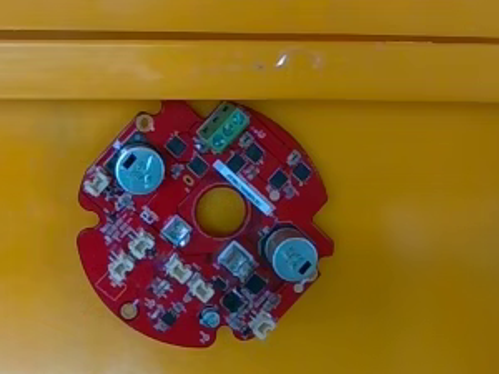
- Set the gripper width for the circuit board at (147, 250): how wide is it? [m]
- 0.091 meters.
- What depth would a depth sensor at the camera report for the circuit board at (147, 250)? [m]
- 0.237 meters.
